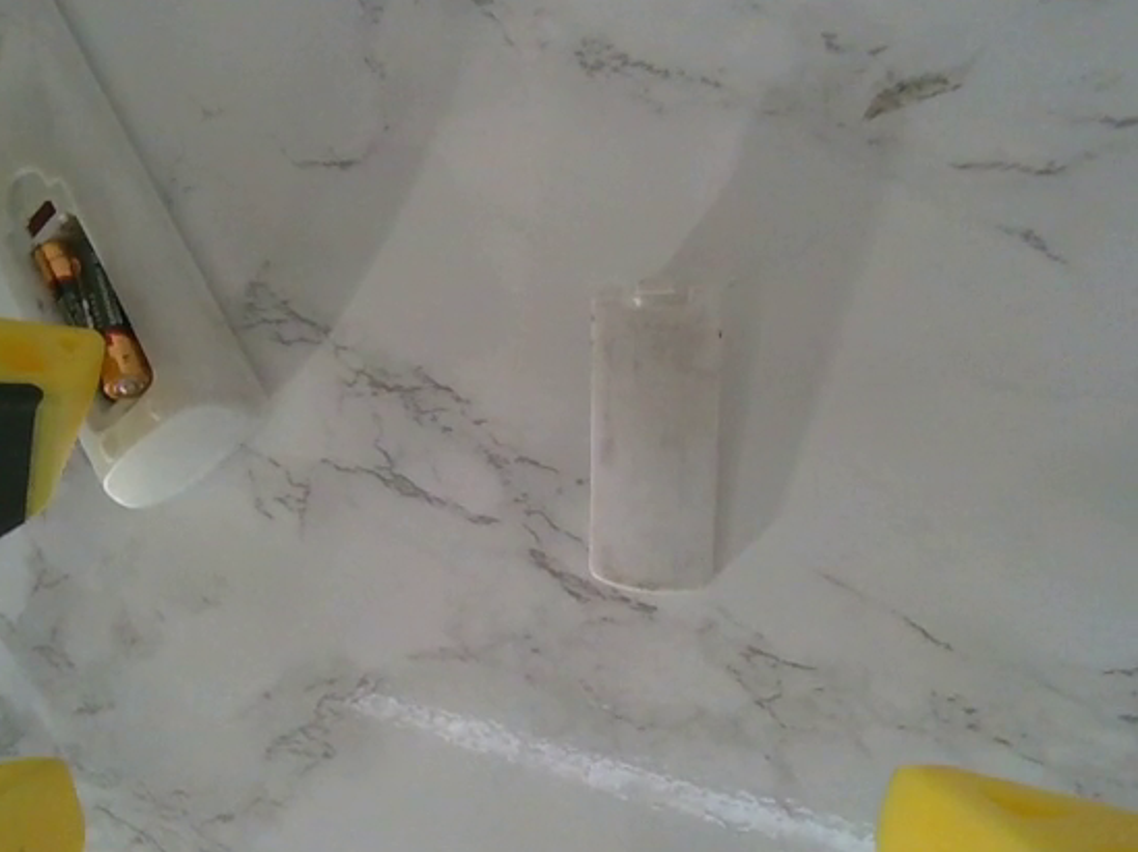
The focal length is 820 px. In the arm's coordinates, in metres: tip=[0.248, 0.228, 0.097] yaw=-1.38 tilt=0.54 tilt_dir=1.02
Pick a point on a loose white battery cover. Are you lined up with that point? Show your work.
Loose white battery cover: pixel (656, 432)
Where the gripper would land: (648, 635)
Offset right in the image ≈ 0.003 m
Offset up in the image ≈ 0.043 m
Image right, in the arm's axes = (cos(yaw), sin(yaw)) = (cos(-1.38), sin(-1.38)) = (0.190, -0.982)
Image up, in the arm's axes = (-sin(yaw), cos(yaw)) = (0.982, 0.190)
Move = offset right × image right + offset up × image up = 0.003 × (0.190, -0.982) + 0.043 × (0.982, 0.190) = (0.043, 0.005) m
Goal = tip + move = (0.248, 0.228) + (0.043, 0.005) = (0.291, 0.233) m
Distance to move = √(0.043² + 0.005²) = 0.043 m
Lined up (within 0.02 m)? 0.043 ≥ 0.02, so no
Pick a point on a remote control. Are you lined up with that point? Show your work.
Remote control: pixel (123, 336)
Where the gripper would land: (648, 635)
Offset right in the image ≈ -0.117 m
Offset up in the image ≈ 0.065 m
Image right, in the arm's axes = (cos(yaw), sin(yaw)) = (cos(-1.38), sin(-1.38)) = (0.190, -0.982)
Image up, in the arm's axes = (-sin(yaw), cos(yaw)) = (0.982, 0.190)
Move = offset right × image right + offset up × image up = -0.117 × (0.190, -0.982) + 0.065 × (0.982, 0.190) = (0.042, 0.127) m
Goal = tip + move = (0.248, 0.228) + (0.042, 0.127) = (0.290, 0.355) m
Distance to move = √(0.042² + 0.127²) = 0.134 m
Lined up (within 0.02 m)? 0.134 ≥ 0.02, so no
